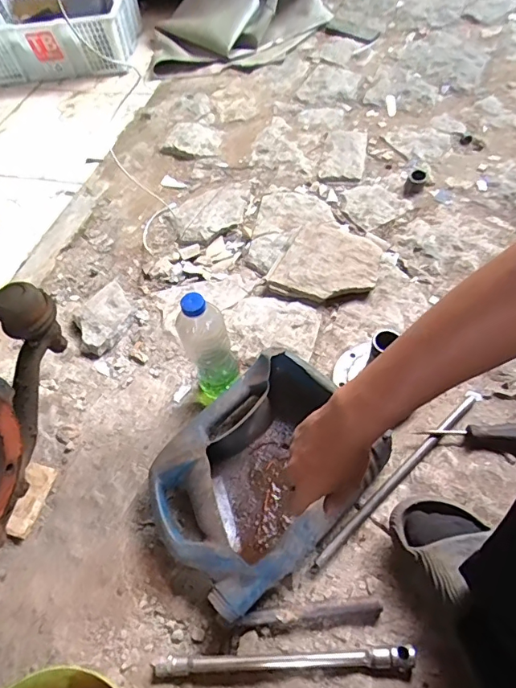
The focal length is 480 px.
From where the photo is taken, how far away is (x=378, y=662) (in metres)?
0.557

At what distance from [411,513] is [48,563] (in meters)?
0.498

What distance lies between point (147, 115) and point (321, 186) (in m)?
0.514

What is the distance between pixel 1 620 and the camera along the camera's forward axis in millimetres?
629

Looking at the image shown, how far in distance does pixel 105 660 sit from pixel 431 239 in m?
0.840

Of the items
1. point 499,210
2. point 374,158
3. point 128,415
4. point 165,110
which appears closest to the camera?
point 128,415

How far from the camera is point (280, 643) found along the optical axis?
1.946 ft

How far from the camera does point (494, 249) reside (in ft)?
2.789

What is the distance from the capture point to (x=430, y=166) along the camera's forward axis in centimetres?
102.5

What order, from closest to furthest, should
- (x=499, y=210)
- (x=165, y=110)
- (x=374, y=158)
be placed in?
(x=499, y=210) → (x=374, y=158) → (x=165, y=110)

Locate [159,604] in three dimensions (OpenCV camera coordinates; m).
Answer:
(-0.131, 0.347, 0.636)

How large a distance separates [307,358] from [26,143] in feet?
3.111

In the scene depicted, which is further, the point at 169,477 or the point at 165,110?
the point at 165,110

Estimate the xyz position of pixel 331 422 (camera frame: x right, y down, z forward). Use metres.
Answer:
(0.070, 0.074, 0.451)

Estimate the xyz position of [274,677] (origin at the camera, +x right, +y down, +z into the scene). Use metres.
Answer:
(0.020, 0.400, 0.571)

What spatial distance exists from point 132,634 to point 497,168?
1.023 m

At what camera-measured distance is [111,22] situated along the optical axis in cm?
122.1

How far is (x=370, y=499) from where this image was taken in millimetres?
650

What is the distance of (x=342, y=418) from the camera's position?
0.444 m

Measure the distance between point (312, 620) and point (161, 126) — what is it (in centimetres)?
109.9

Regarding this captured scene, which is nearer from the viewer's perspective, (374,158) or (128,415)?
(128,415)

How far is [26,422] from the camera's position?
450mm

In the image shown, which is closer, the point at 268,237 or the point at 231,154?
the point at 268,237
